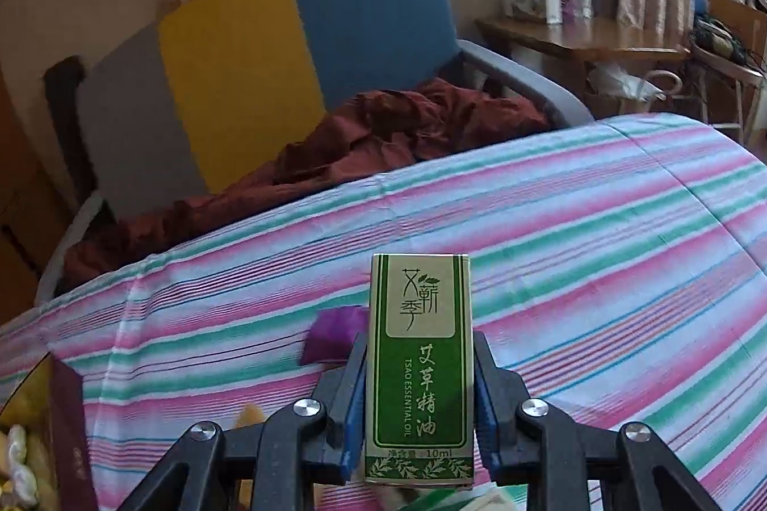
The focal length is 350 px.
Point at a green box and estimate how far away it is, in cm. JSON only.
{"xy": [419, 432], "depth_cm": 8.7}
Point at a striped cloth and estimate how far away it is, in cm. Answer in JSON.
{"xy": [649, 276], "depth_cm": 25.4}
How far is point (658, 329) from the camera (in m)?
0.219
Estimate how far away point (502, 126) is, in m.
0.534
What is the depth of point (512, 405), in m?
0.079
